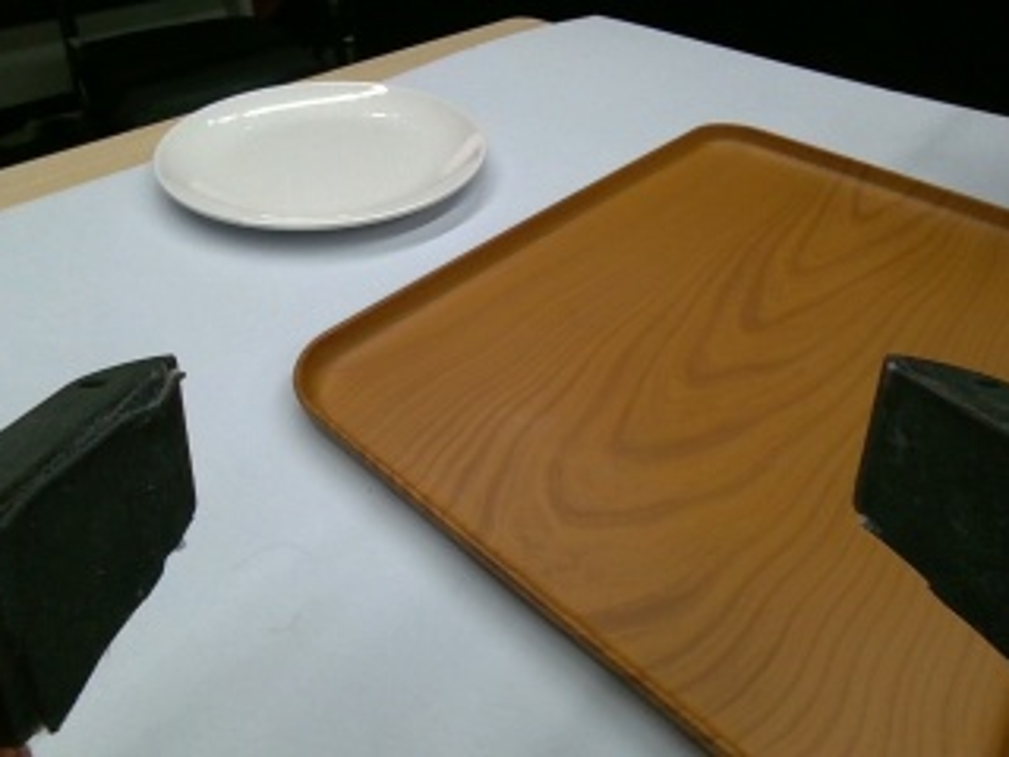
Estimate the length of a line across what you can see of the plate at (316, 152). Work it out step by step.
Actual span ≈ 19.8 cm
Opposite edges: (156, 156), (484, 156)
Span in the image = 484 − 156 = 328 px
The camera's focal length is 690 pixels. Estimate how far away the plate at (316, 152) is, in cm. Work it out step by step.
Distance = focal length × actual span / span in the image = 690 × 19.8 / 328 = 41.7 cm
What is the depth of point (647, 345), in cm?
30.8
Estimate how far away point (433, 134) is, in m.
0.461
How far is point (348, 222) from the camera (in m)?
0.358
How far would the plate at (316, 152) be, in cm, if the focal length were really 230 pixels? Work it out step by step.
Distance = focal length × actual span / span in the image = 230 × 19.8 / 328 = 13.9 cm
